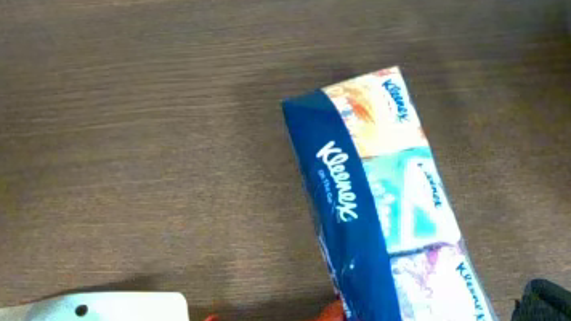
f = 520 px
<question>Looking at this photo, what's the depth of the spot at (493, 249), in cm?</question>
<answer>31.8</answer>
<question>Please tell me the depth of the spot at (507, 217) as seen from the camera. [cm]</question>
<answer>32.4</answer>
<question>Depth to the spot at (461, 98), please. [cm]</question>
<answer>35.4</answer>
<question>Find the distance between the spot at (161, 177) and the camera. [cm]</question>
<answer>35.5</answer>
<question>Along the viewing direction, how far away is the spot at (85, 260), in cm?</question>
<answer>34.0</answer>
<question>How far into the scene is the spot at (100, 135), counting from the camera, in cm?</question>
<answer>37.1</answer>
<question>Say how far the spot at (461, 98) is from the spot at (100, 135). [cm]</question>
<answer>25.4</answer>
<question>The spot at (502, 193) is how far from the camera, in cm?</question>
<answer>32.9</answer>
